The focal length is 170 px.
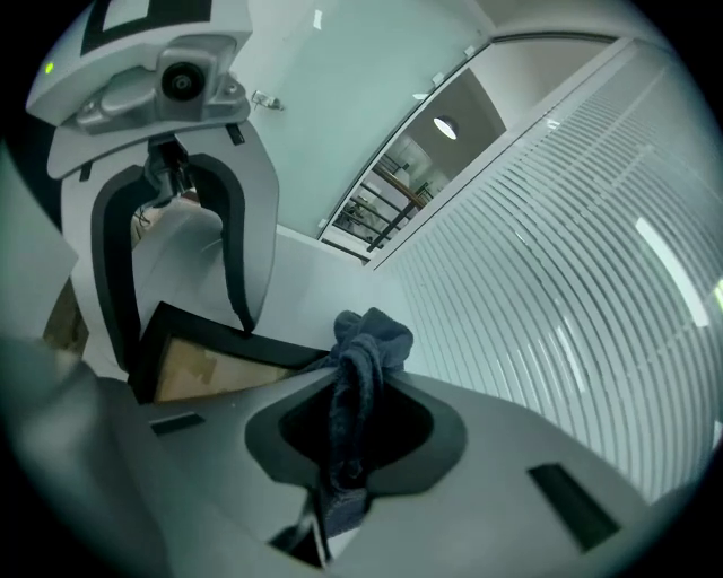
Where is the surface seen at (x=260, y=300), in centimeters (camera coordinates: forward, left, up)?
(8.0, 5.3, -0.9)

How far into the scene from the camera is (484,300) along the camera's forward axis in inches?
12.11

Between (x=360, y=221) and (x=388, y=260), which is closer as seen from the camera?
(x=388, y=260)

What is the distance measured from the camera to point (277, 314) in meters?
0.119

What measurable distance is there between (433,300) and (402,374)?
353 millimetres

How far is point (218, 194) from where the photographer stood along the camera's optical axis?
65mm

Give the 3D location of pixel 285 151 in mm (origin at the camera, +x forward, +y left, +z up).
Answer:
(909, 517, 884)

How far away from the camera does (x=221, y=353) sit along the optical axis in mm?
75

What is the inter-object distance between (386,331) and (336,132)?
1281 millimetres

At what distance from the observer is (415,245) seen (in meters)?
0.503

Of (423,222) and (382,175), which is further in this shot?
(382,175)

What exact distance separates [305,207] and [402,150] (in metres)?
2.572

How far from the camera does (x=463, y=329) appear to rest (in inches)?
12.84

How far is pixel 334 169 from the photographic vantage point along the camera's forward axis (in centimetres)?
108.4

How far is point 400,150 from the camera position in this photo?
2.618 m

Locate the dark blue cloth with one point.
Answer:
(365, 339)

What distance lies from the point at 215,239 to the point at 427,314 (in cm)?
42.7

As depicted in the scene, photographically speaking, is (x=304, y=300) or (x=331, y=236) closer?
(x=304, y=300)
